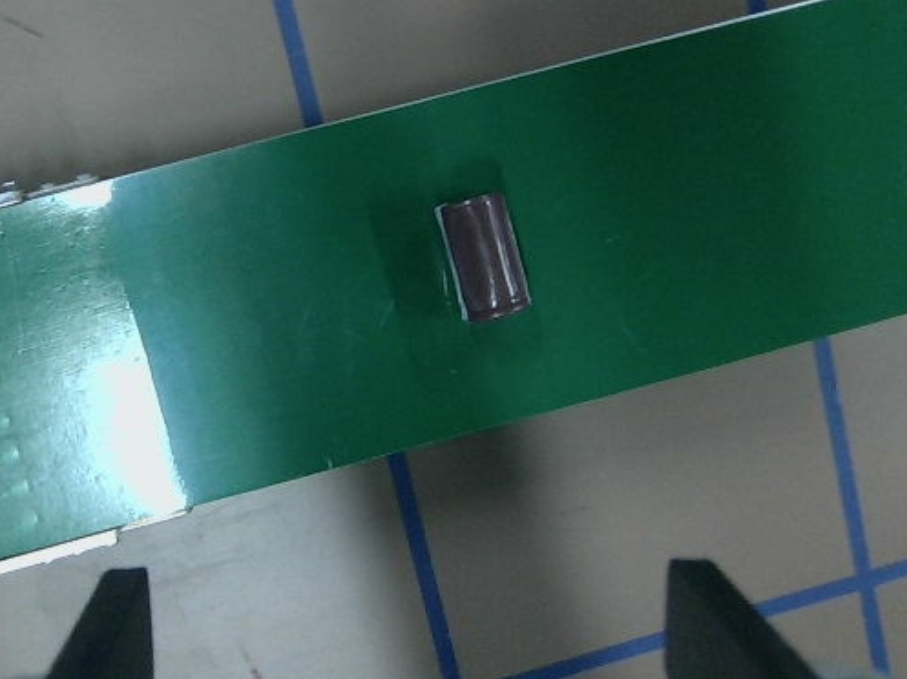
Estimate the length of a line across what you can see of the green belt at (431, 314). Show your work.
True span: about 15.0 cm
Edge pixels: (381, 112), (461, 434)
Span in pixels = sqrt((461 - 381)^2 + (434 - 112)^2) = 332 px
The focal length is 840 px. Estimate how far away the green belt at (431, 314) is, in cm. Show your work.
Distance from the camera = focal length * true span / span in pixels = 840 * 15.0 / 332 = 38.0 cm
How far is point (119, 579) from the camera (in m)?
0.139
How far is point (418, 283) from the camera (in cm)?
38.2
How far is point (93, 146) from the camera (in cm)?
43.3
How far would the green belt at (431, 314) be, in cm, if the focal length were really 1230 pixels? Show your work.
Distance from the camera = focal length * true span / span in pixels = 1230 * 15.0 / 332 = 55.6 cm
